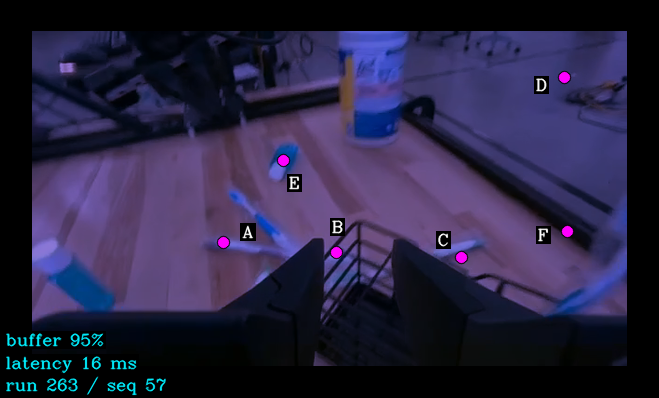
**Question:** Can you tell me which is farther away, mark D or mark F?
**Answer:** Mark D

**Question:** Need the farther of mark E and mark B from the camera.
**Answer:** Mark E

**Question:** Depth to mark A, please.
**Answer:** 36.8 centimeters

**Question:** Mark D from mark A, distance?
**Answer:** 408.2 centimeters

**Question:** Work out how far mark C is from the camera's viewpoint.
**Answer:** 34.0 centimeters

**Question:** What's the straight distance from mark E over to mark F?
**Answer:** 39.6 centimeters

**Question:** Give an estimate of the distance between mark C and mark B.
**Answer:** 14.2 centimeters

